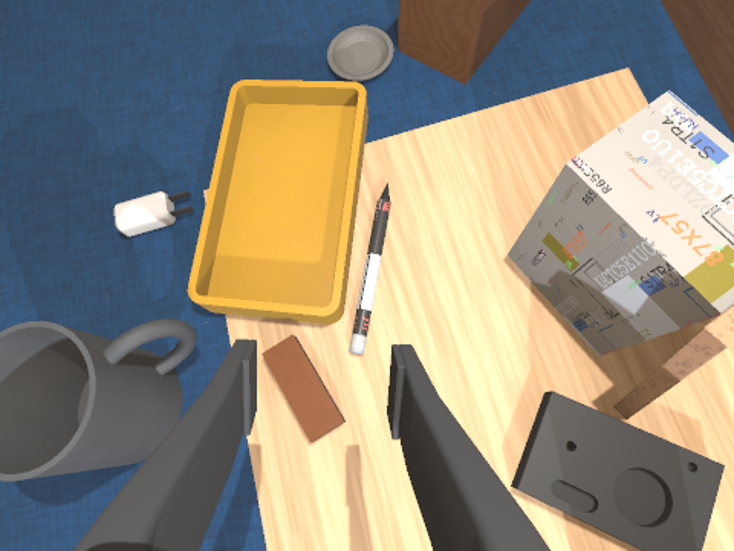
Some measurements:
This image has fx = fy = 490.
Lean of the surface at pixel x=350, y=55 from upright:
89°
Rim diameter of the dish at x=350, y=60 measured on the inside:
4.3 centimeters
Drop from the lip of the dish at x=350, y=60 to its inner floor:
0.6 centimeters
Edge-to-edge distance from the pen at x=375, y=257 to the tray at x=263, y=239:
0.9 centimeters
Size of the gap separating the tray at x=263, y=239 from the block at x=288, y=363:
1.1 centimeters
